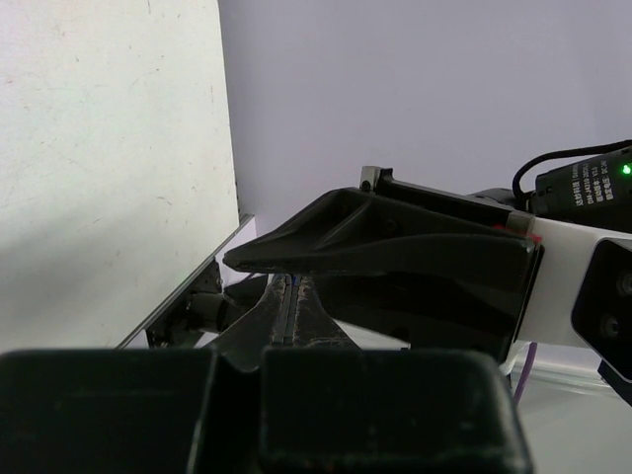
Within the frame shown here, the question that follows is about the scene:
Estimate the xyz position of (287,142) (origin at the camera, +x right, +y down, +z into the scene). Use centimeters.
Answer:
(-4.0, -19.1, 75.7)

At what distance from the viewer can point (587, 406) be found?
0.761 meters

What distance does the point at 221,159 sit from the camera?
2.238ft

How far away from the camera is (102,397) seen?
3.2cm

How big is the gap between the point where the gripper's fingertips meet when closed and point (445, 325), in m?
0.071

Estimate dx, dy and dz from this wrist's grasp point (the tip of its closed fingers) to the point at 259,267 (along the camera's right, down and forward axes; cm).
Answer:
(-1.5, -0.6, 1.2)

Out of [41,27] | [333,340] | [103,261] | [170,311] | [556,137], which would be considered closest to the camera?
[333,340]

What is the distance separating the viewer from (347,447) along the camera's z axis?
0.097 feet

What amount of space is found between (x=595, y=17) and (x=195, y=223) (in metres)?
0.663

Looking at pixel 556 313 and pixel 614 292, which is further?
pixel 556 313

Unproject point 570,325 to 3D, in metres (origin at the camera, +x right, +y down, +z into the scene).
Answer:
(0.112, 0.036, 0.164)

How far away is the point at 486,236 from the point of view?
15.4 centimetres

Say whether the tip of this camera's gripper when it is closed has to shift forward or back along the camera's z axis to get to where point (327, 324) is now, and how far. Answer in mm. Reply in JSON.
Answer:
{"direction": "back", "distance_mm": 55}

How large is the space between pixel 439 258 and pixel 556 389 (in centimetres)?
80.0

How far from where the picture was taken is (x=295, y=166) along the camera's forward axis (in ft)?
2.543

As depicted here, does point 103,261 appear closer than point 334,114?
Yes

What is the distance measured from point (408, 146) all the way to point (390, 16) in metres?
0.214

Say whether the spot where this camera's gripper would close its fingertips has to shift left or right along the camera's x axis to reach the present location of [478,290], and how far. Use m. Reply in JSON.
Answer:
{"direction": "right", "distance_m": 0.075}

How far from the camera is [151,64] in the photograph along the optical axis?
47.4 cm

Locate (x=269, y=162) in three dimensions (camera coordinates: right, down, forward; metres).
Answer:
(-0.080, -0.158, 0.784)

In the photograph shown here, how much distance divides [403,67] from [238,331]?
662 millimetres

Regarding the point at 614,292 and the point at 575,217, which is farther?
the point at 575,217

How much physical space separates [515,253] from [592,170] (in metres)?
0.095

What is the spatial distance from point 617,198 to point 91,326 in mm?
468

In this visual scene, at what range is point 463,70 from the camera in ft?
2.054

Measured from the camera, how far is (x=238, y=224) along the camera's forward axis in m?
0.792

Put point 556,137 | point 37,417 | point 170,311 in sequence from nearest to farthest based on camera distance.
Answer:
point 37,417 < point 170,311 < point 556,137
